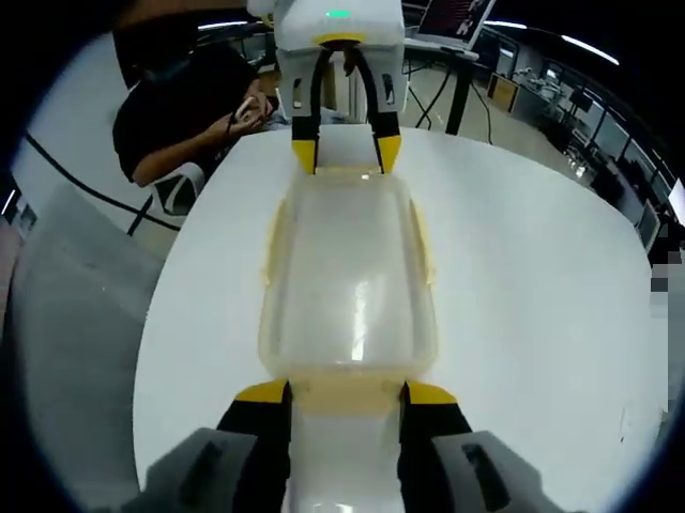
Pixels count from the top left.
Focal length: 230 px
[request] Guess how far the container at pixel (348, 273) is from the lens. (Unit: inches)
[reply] 5.7 inches
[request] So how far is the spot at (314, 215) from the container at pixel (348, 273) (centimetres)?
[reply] 5.7 centimetres
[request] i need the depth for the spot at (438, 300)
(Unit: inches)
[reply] 6.0 inches
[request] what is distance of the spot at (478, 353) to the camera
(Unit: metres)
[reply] 0.132 metres
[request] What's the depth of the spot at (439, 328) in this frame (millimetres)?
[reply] 143 millimetres
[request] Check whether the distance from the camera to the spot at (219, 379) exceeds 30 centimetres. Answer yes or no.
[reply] no
